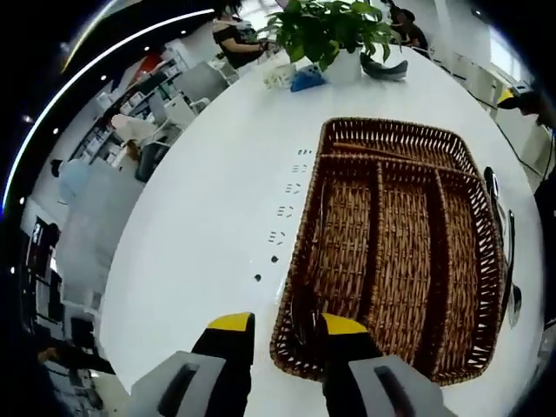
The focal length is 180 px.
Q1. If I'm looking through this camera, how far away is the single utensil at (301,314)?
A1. Close to 0.17 m.

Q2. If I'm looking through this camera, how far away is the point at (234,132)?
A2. Close to 0.44 m.

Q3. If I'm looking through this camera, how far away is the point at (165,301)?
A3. Close to 0.27 m.

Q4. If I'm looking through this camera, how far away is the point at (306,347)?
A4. Close to 0.16 m.

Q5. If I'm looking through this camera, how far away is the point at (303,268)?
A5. Close to 0.20 m.

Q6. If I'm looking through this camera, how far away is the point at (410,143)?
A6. Close to 0.25 m.

